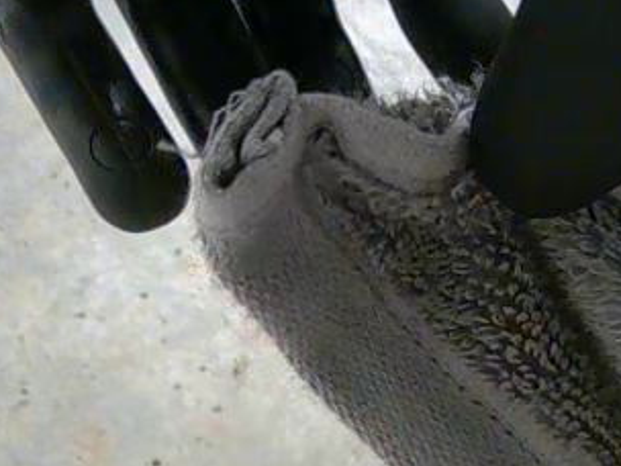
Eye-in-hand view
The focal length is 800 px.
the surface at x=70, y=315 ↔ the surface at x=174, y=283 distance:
10.1 cm
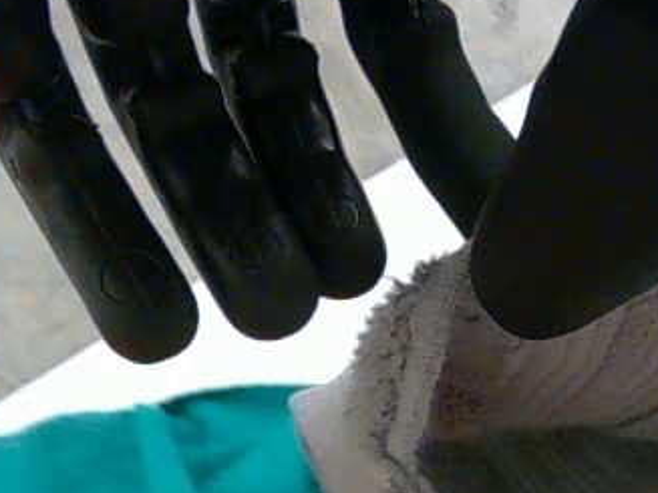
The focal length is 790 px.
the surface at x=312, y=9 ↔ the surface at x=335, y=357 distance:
35.2 cm
